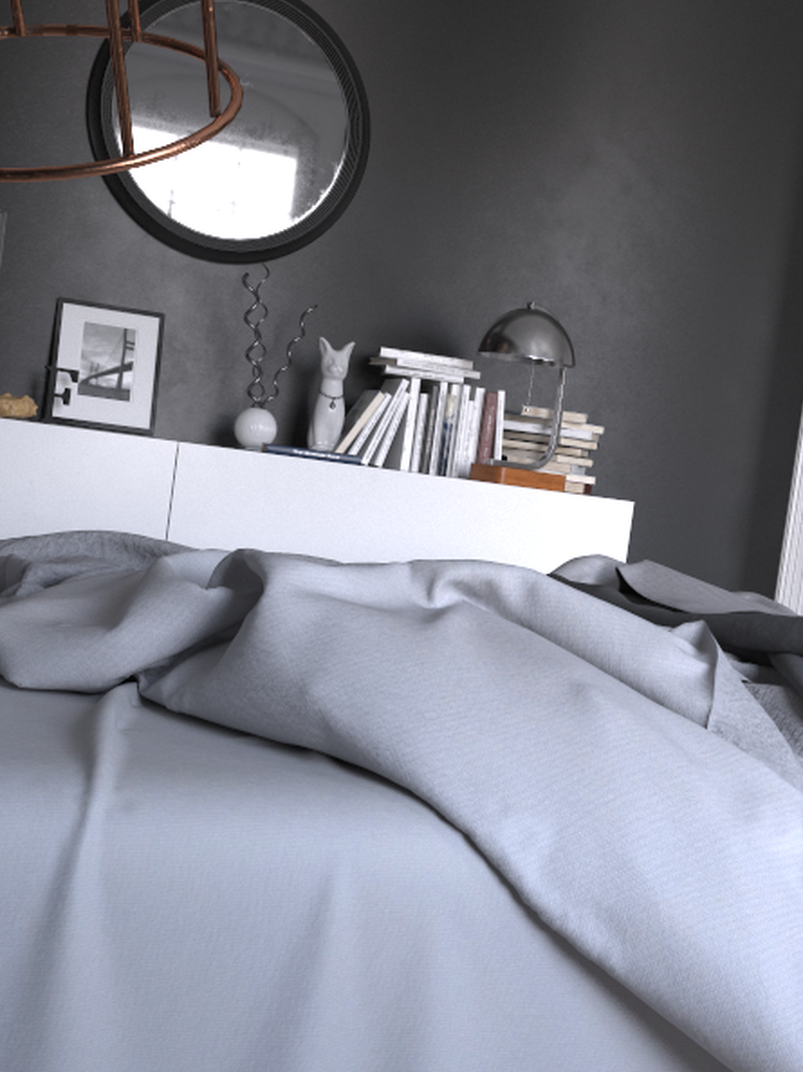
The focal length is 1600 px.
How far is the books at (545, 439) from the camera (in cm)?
551.7
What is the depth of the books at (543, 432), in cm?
552.2
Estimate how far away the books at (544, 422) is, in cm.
553.9
